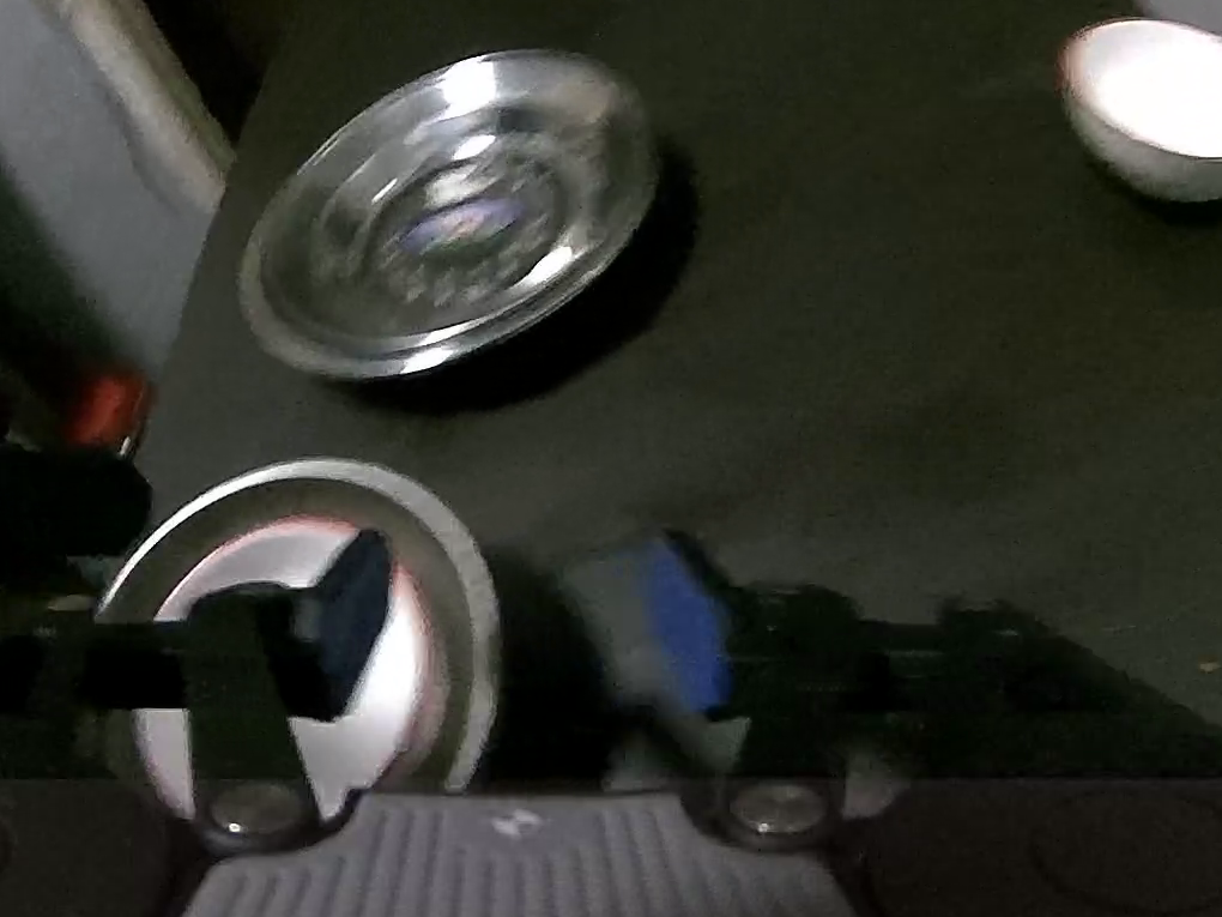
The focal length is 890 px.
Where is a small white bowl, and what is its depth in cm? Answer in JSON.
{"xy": [1169, 107], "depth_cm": 25.8}
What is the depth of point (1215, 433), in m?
0.214
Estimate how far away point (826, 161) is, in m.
0.337
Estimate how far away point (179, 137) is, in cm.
108.2
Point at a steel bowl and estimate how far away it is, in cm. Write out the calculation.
Pixel: (491, 188)
Opposite edges: (251, 323), (642, 111)
Size in pixels = sqrt((642 - 251)**2 + (323 - 111)**2) = 445 px
Physical size ~ 17.1 cm
Distance from the camera = focal length * physical size / size in pixels = 890 * 17.1 / 445 = 34.2 cm
